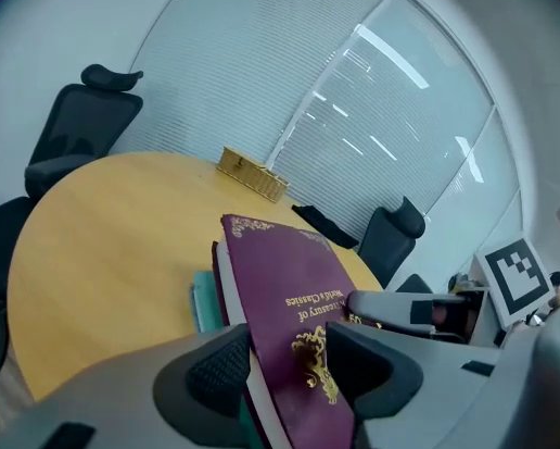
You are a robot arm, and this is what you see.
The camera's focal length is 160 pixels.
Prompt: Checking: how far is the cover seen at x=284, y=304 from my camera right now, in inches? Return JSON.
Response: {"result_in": 4.2}

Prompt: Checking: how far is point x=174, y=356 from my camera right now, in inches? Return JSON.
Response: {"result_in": 1.7}

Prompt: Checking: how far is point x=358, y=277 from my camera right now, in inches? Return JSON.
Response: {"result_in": 19.6}

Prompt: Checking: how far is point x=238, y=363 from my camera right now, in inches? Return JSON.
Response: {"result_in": 2.6}

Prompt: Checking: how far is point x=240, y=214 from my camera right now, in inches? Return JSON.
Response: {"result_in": 16.6}

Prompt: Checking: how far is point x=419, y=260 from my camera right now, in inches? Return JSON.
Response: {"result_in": 42.5}

